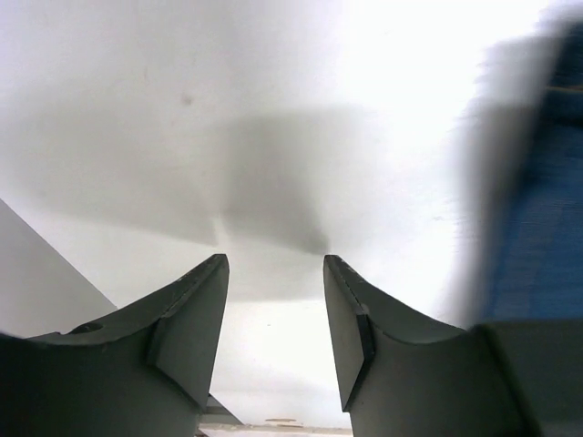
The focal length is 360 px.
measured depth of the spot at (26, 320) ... 23.7 centimetres.
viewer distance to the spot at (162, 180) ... 13.6 centimetres.
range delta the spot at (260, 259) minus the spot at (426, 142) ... 5.2 centimetres.
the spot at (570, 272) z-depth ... 14.8 centimetres.
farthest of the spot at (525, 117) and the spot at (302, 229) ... The spot at (302, 229).
